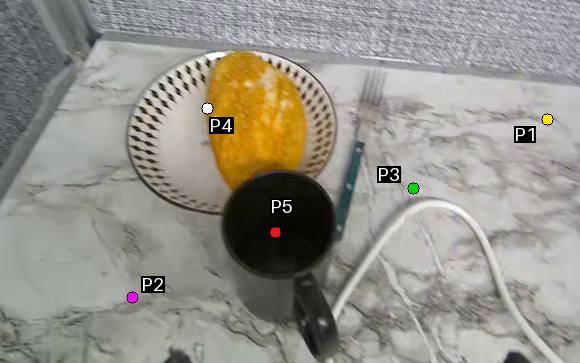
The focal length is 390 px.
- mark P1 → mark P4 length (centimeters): 41
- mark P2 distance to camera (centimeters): 34
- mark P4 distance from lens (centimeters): 37
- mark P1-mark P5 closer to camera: mark P5
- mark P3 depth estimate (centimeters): 39
